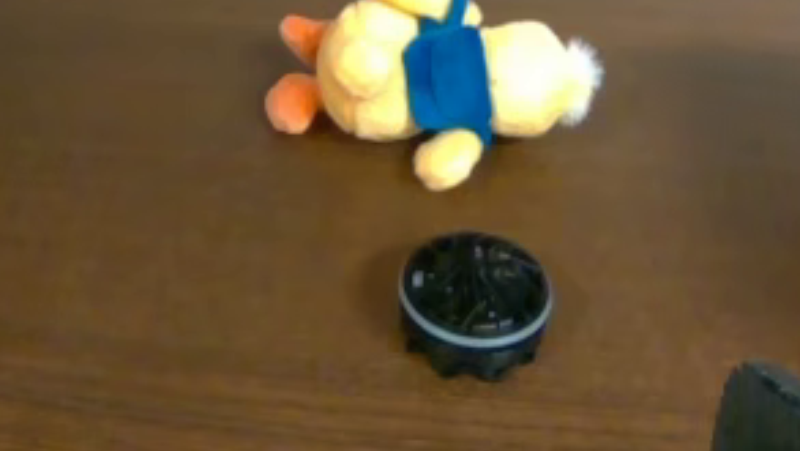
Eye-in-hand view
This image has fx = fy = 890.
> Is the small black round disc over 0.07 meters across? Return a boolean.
false
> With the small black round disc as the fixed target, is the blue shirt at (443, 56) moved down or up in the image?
down
